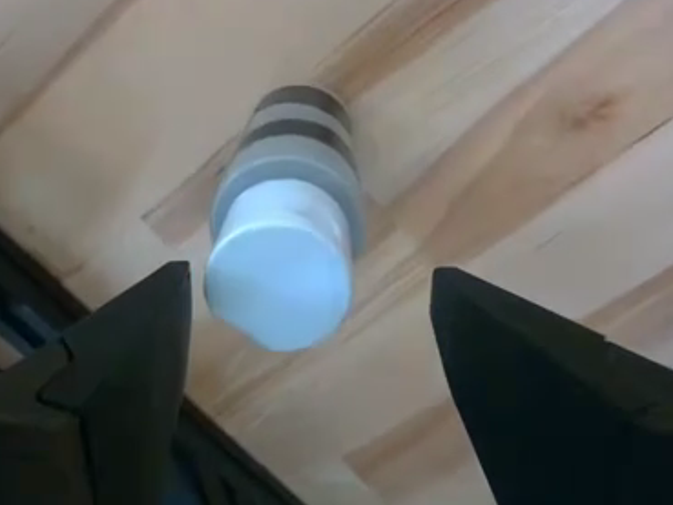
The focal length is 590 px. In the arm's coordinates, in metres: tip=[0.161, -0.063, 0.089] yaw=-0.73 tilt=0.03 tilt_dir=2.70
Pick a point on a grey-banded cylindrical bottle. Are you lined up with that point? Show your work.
Grey-banded cylindrical bottle: at (287, 219)
Where the gripper would land: (313, 288)
Offset right in the picture ≈ -0.006 m
Offset up in the picture ≈ 0.015 m
Picture right, in the arm's axes = (cos(yaw), sin(yaw)) = (cos(-0.73), sin(-0.73)) = (0.745, -0.667)
Picture up, in the arm's axes = (-sin(yaw), cos(yaw)) = (0.667, 0.745)
Move = offset right × picture right + offset up × picture up = -0.006 × (0.745, -0.667) + 0.015 × (0.667, 0.745) = (0.006, 0.015) m
Target = tip + move = (0.161, -0.063) + (0.006, 0.015) = (0.167, -0.048) m
Length of the move = √(0.006² + 0.015²) = 0.016 m
Lined up (within 0.02 m)? 0.016 < 0.02, so yes
